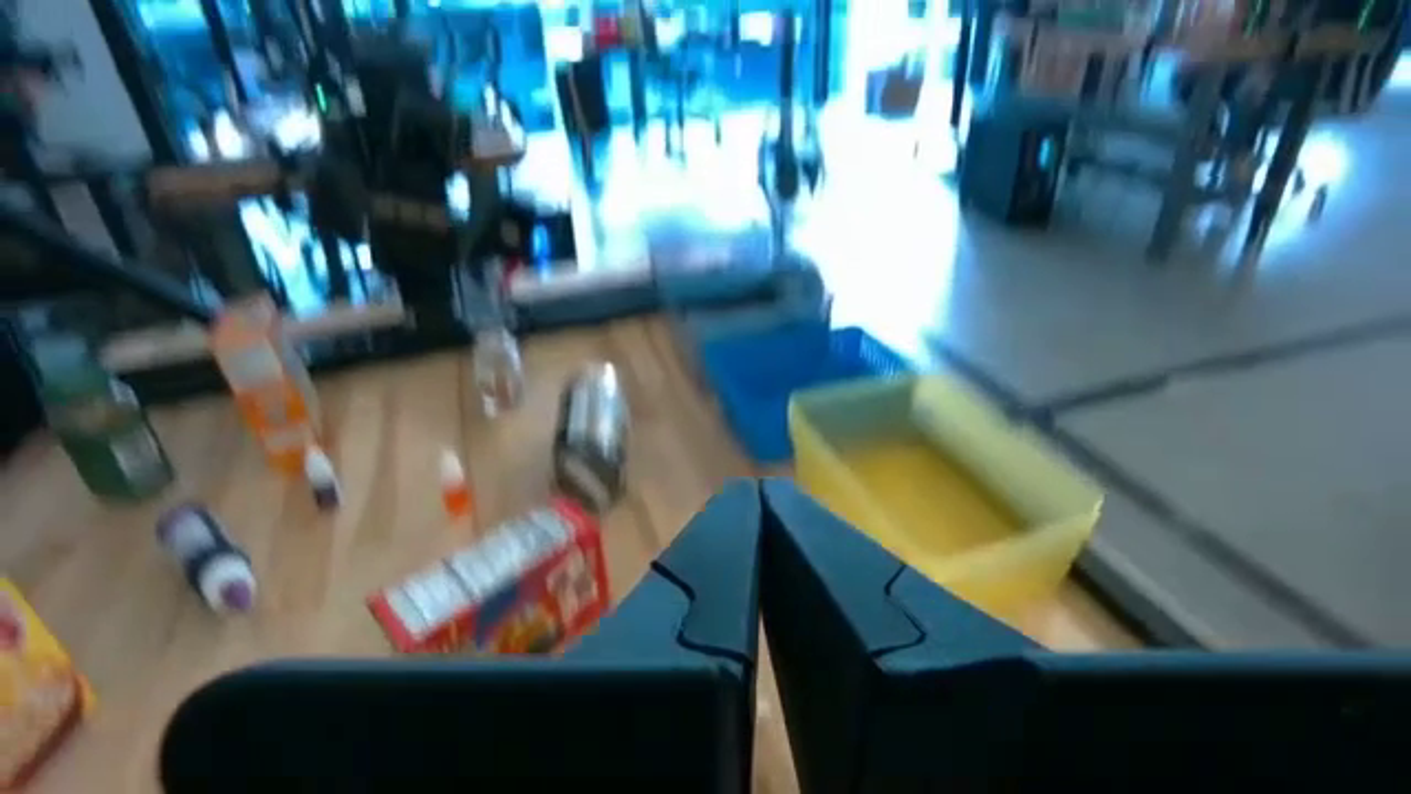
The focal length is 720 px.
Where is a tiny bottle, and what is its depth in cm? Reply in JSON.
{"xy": [320, 475], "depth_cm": 52.7}
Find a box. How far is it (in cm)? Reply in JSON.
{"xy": [512, 596], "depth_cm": 37.6}
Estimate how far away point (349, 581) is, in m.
0.474
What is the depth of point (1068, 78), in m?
3.239
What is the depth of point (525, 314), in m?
0.791
